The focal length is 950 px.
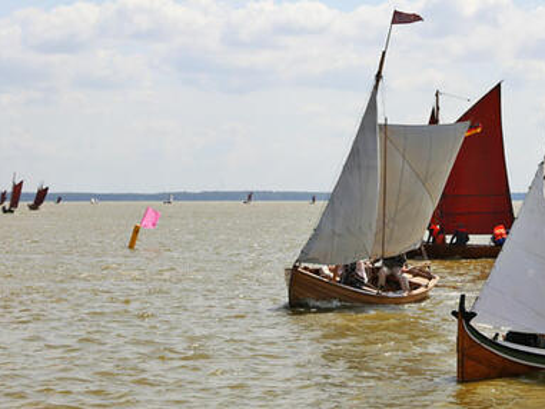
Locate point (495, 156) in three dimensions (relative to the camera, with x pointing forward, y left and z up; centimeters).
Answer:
(4884, -1161, 250)

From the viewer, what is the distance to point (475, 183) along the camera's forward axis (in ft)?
161

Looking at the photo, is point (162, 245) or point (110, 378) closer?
point (110, 378)

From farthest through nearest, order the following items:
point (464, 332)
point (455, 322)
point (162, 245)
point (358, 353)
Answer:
point (162, 245), point (455, 322), point (358, 353), point (464, 332)

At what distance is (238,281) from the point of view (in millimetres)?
43305

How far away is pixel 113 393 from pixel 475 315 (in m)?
7.57

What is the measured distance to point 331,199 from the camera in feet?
103

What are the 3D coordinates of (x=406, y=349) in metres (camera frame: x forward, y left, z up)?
(24.26, -3.45, -3.73)

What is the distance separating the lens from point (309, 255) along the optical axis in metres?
31.0

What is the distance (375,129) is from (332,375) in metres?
12.0

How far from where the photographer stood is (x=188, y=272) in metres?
48.3

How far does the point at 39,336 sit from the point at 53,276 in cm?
1865

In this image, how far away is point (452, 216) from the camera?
5061 cm

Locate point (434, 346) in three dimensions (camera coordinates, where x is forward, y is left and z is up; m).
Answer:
(24.59, -4.22, -3.72)

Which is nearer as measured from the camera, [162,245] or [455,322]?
[455,322]

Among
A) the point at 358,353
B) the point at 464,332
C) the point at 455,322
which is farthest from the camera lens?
the point at 455,322

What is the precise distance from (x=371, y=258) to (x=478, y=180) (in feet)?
62.2

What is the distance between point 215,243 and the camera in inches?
3017

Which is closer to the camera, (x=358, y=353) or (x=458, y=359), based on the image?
(x=458, y=359)

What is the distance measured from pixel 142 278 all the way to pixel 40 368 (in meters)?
22.6

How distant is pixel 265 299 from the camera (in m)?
35.4

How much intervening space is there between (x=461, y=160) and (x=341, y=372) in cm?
2927

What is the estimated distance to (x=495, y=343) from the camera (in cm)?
1938
